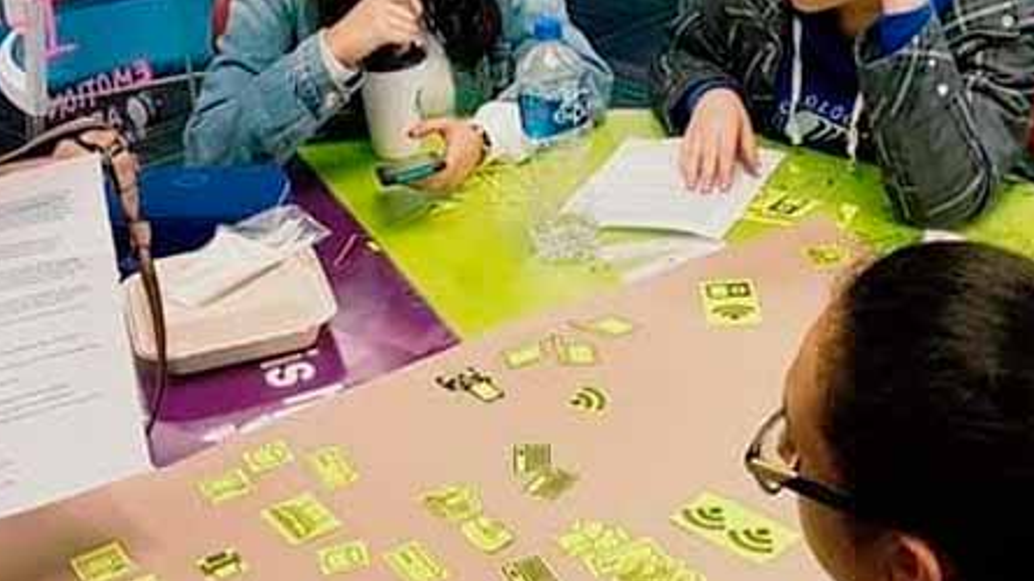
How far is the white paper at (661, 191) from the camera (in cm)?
188.2
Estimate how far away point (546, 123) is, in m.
2.109
